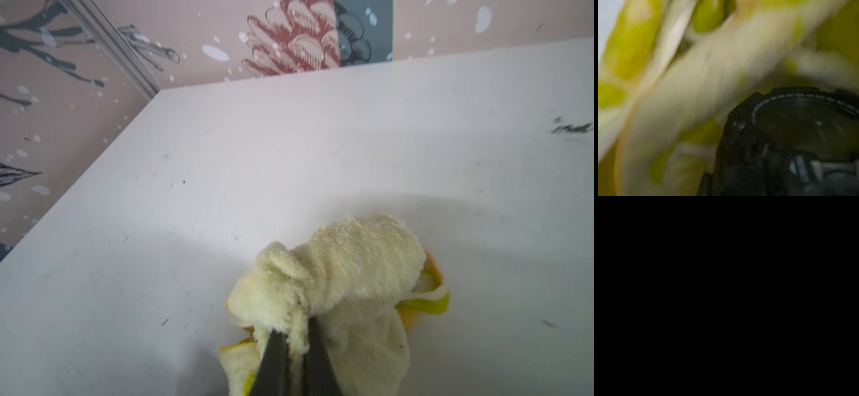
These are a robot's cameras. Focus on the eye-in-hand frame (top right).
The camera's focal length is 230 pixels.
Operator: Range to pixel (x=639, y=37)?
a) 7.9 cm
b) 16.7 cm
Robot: a)
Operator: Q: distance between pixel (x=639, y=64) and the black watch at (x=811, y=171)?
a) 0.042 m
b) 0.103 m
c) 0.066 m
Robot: c)
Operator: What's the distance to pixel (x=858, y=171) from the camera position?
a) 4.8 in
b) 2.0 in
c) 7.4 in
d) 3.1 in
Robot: d)
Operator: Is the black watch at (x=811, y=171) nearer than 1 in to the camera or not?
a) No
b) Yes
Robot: a)
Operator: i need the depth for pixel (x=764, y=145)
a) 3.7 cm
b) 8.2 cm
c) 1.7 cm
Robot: b)
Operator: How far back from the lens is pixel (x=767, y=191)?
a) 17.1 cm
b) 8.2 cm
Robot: b)
